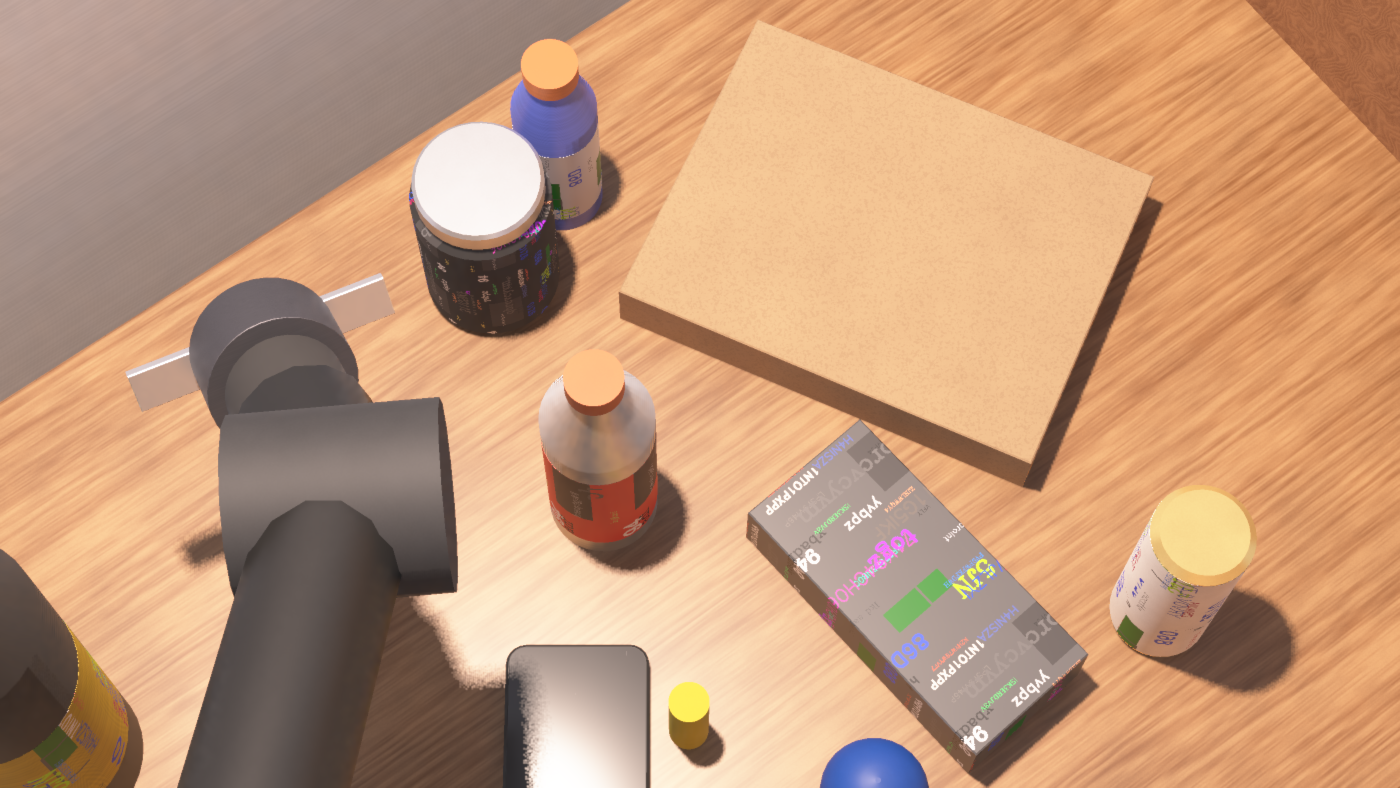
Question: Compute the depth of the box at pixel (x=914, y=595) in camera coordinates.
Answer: around 1.32 m

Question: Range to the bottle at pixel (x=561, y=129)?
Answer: around 1.34 m

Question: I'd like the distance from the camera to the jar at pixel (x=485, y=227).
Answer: around 1.31 m

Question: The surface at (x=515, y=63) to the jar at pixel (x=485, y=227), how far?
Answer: around 0.42 m

